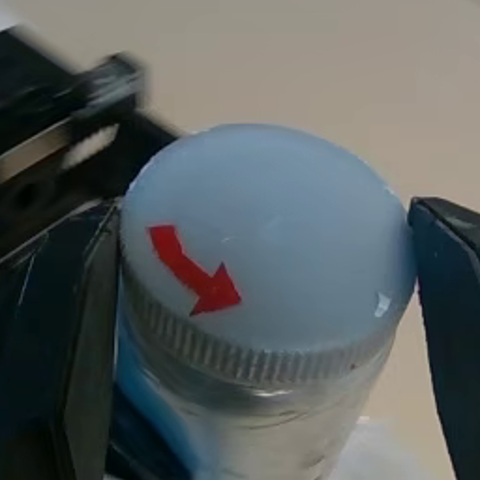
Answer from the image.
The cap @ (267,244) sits 0.12 m from the camera.
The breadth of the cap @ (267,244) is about 0.05 m.
